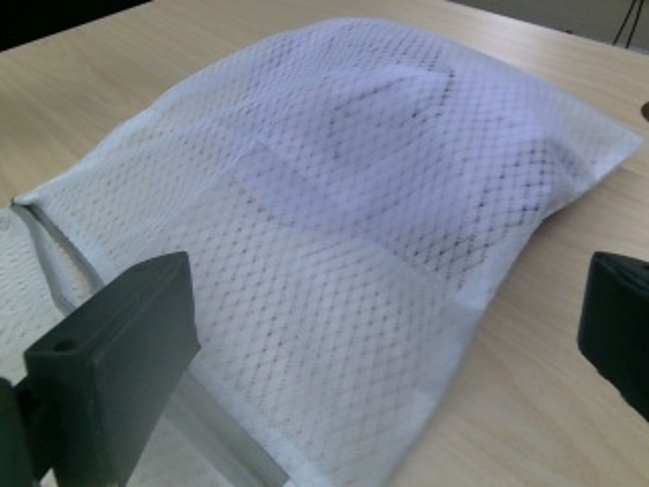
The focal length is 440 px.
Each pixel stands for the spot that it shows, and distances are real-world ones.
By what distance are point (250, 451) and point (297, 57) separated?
25.2 centimetres

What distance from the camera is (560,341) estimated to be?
0.199m

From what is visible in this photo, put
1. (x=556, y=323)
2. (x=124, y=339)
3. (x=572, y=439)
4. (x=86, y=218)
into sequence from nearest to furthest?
(x=124, y=339) < (x=572, y=439) < (x=556, y=323) < (x=86, y=218)

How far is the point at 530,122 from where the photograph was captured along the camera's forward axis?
8.89 inches

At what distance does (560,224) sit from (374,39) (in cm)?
16.7

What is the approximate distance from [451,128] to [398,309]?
99mm

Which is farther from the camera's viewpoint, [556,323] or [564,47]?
[564,47]

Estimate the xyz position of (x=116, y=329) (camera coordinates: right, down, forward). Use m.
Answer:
(-0.032, 0.013, 0.069)

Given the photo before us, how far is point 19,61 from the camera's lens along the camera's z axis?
45.0 centimetres

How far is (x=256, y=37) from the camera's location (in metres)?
0.442

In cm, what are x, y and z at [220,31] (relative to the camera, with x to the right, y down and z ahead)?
(-10.7, -21.9, 45.9)

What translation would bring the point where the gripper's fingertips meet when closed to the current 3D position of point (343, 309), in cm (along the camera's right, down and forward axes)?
(-0.5, 2.4, 8.9)

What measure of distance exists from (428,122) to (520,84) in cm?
7.4

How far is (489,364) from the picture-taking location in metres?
0.196

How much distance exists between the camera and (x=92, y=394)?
0.063 meters

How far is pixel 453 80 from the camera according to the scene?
246mm

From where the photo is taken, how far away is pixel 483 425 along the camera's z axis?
179mm

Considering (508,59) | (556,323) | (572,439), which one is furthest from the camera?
(508,59)

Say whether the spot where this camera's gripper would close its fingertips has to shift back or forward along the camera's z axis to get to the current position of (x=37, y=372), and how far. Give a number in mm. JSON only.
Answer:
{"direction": "back", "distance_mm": 49}

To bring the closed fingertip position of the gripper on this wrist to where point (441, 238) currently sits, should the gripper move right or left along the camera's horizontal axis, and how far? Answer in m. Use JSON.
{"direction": "right", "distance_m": 0.040}

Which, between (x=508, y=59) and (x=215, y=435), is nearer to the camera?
(x=215, y=435)

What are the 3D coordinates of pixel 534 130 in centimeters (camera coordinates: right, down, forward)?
(10.8, -5.8, 22.1)

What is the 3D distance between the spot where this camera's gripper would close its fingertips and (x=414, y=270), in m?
0.096

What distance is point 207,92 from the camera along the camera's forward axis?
32.1cm

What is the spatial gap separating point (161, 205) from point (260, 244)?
7.8 cm

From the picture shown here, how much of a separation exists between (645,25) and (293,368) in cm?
169.9

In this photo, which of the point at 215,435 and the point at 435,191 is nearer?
the point at 215,435
